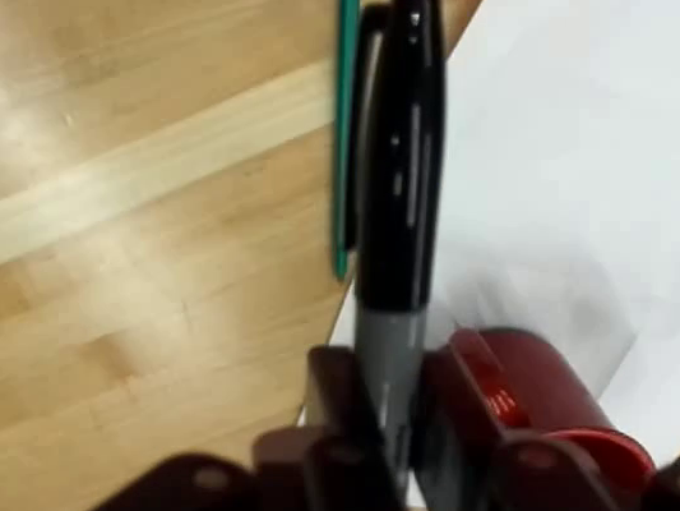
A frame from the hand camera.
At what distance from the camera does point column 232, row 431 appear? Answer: 45.6 cm.
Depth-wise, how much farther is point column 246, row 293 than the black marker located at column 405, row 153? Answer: by 26.7 cm
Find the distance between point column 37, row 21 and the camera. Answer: 34.3 cm.
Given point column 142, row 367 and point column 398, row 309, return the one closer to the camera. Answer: I'd say point column 398, row 309.
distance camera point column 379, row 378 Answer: 16.1 cm.
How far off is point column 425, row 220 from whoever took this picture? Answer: Roughly 15.5 cm from the viewpoint.
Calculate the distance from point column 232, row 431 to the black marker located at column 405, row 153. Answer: roughly 32.8 cm
